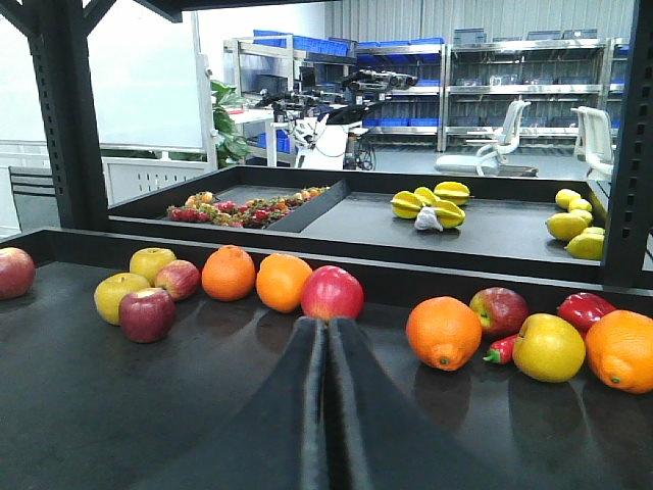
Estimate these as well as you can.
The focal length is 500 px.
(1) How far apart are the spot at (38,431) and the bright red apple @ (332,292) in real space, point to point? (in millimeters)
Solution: Estimated: 391 mm.
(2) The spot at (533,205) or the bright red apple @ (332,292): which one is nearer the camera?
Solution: The bright red apple @ (332,292) is the nearer one.
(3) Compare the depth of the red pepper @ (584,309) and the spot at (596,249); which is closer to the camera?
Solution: The red pepper @ (584,309), it seems.
